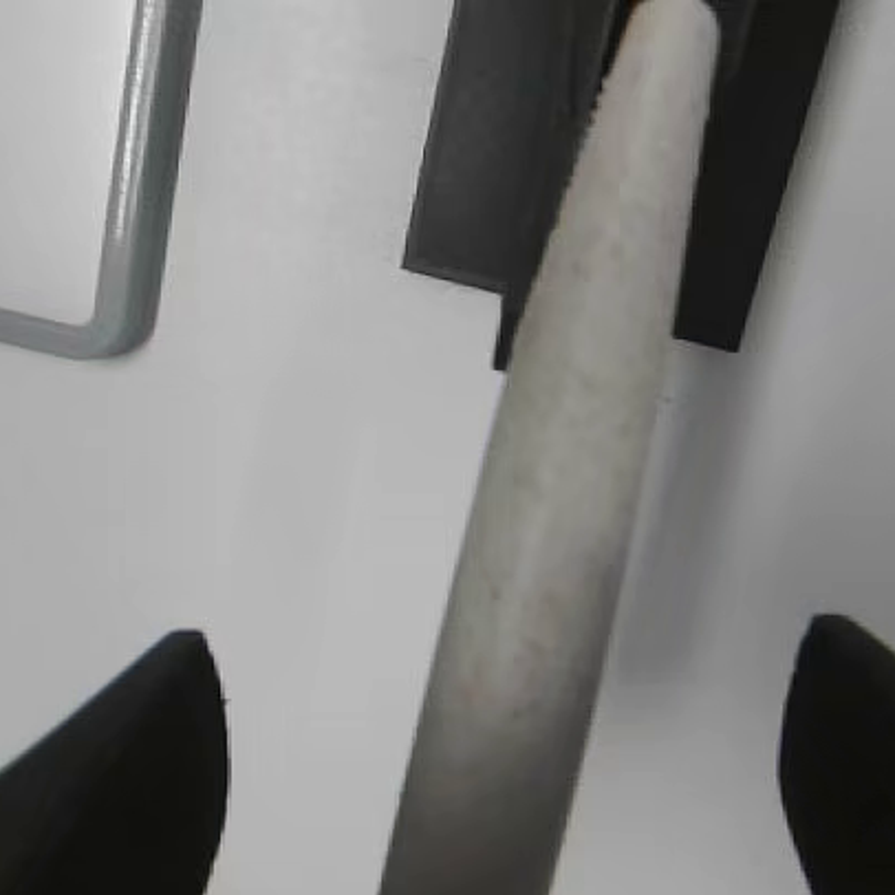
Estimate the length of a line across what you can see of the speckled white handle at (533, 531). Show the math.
Real size ≈ 1.7 cm
Edge pixels: (469, 516), (628, 555)
Size in the image = √((628 - 469)² + (555 - 516)²) = 164 px
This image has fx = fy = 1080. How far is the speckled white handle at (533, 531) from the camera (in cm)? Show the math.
Distance from the camera = focal length × real size / size in the image = 1080 × 1.7 / 164 = 11.2 cm
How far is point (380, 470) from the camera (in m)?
0.26
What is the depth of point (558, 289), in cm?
10.8
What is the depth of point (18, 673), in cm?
27.8
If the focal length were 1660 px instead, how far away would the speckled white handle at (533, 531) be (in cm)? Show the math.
Distance from the camera = focal length × real size / size in the image = 1660 × 1.7 / 164 = 17.2 cm
